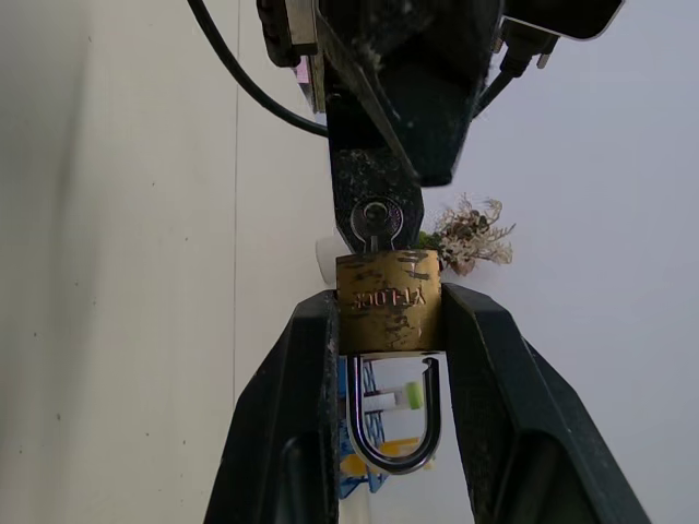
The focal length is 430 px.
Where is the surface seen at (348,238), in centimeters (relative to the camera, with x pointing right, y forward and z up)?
(0.1, 11.4, 0.6)

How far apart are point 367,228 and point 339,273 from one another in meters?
0.020

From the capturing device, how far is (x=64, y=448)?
158 mm

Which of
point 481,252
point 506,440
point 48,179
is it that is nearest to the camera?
point 506,440

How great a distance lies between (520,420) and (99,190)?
0.202 m

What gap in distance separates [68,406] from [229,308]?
0.152m

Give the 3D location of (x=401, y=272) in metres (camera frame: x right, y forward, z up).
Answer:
(0.012, 0.094, -0.002)

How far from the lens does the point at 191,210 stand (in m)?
0.280

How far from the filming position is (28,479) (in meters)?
0.143

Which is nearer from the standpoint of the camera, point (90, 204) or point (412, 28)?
point (412, 28)

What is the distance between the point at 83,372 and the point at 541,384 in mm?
174

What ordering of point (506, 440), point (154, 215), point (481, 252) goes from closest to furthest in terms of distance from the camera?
point (506, 440) → point (154, 215) → point (481, 252)

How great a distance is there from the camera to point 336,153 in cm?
11.7

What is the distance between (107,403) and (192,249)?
114 millimetres

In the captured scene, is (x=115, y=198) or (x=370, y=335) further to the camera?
(x=115, y=198)

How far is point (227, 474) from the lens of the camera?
0.060 m

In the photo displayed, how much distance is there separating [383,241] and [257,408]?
59 mm

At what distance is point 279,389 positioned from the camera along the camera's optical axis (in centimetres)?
6.7

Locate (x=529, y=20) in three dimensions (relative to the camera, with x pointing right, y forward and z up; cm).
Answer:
(5.2, 12.1, 6.8)

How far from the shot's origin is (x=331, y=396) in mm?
67

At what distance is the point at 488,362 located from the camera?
6.8 cm

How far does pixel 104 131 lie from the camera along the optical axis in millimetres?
207

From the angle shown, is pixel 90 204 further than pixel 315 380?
Yes
